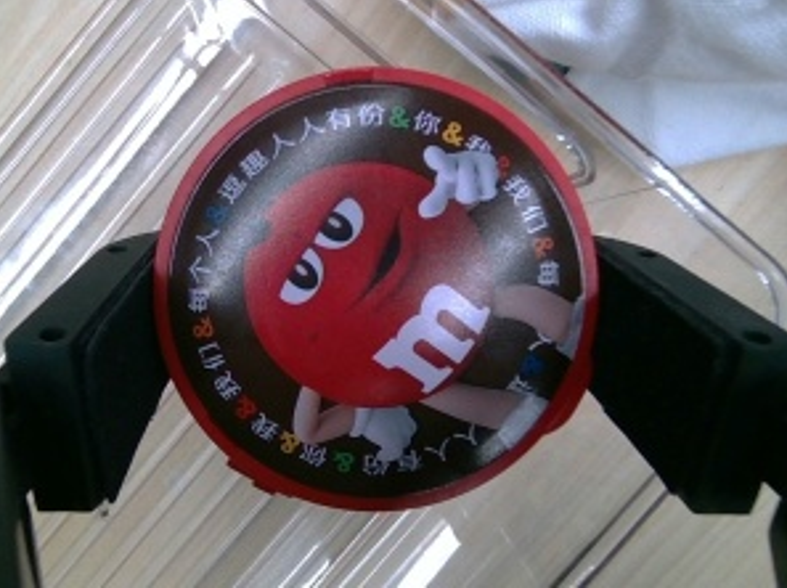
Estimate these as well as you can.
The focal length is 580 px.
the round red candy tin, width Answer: 56 mm
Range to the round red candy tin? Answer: 72 mm
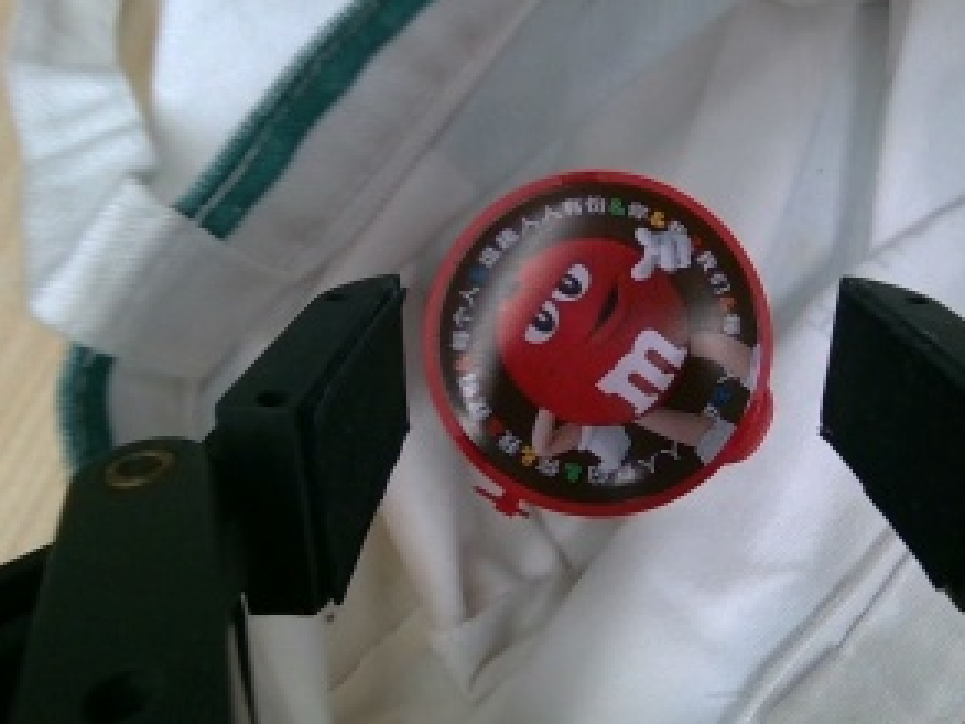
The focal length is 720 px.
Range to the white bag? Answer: 196 mm
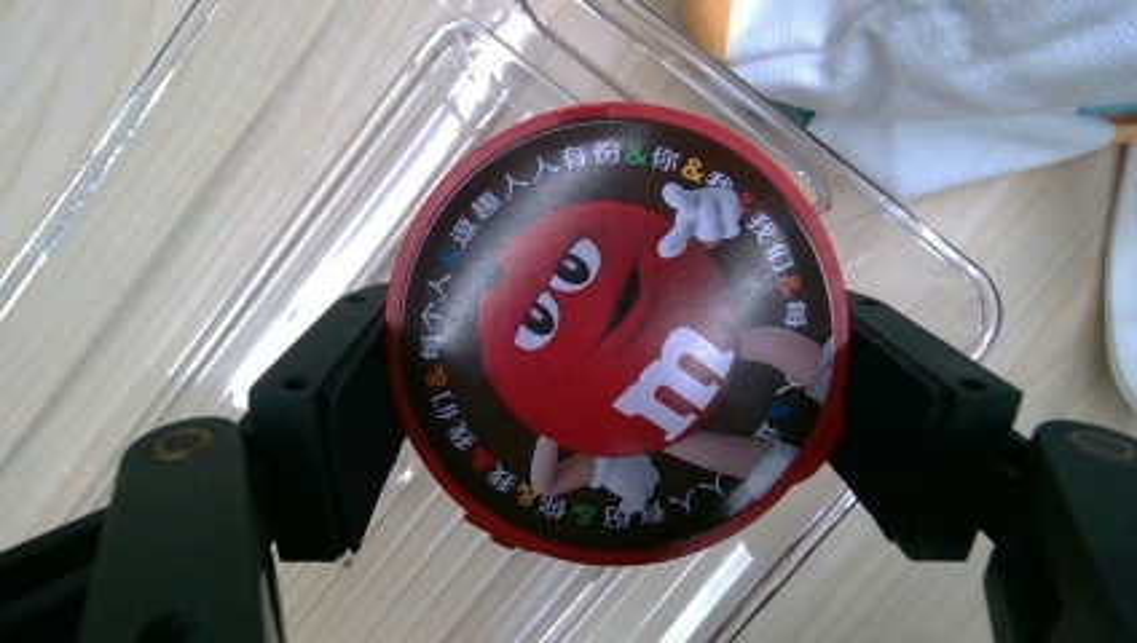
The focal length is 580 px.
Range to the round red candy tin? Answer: 72 mm
